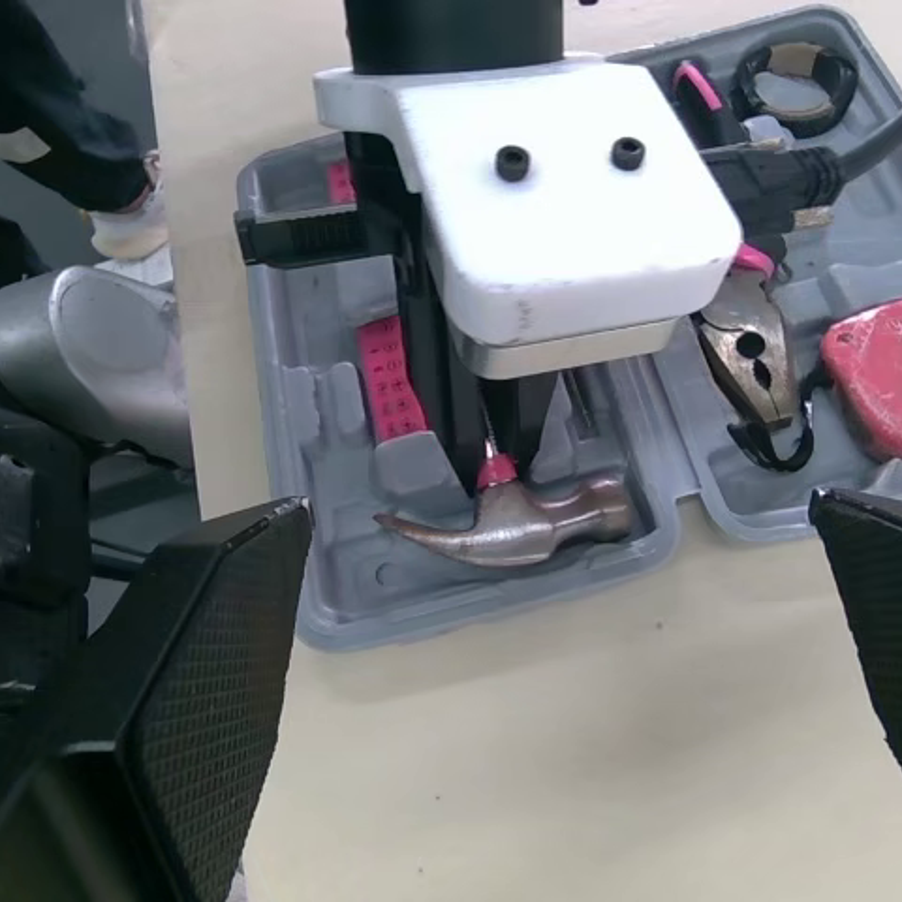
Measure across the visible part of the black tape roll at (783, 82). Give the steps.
Actual span ~ 4.3 cm
Endpoints: (739, 67), (849, 105)
Apparent span = sqrt((849 - 739)**2 + (105 - 67)**2) = 116 px
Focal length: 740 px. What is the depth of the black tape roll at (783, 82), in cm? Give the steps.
Depth = focal length * actual span / apparent span = 740 * 4.3 / 116 = 27.4 cm
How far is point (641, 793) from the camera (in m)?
0.20
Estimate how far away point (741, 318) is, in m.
0.23
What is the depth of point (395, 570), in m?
0.23
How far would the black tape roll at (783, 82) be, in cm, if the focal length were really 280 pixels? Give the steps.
Depth = focal length * actual span / apparent span = 280 * 4.3 / 116 = 10.4 cm
